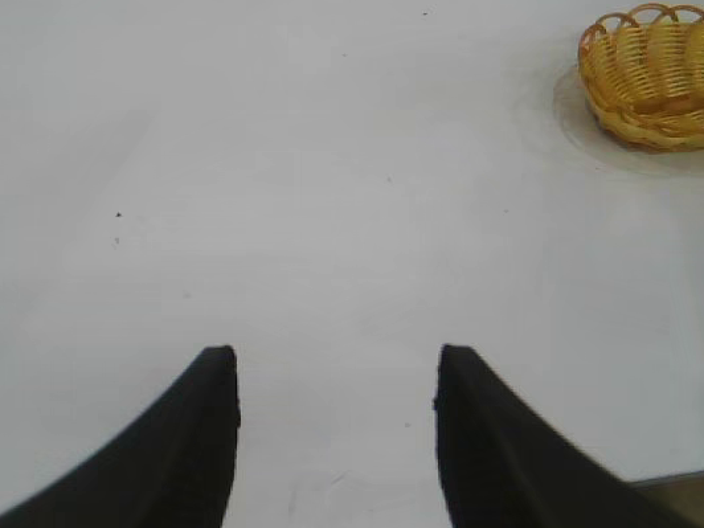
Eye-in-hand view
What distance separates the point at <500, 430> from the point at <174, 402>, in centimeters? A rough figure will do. 5 cm.
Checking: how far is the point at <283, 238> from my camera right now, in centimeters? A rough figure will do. 41 cm.
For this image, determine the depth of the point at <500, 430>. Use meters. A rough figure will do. 0.09 m.
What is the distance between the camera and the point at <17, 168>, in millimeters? 423 mm.
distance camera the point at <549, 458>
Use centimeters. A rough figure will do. 9 cm.
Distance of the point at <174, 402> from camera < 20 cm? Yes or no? Yes.
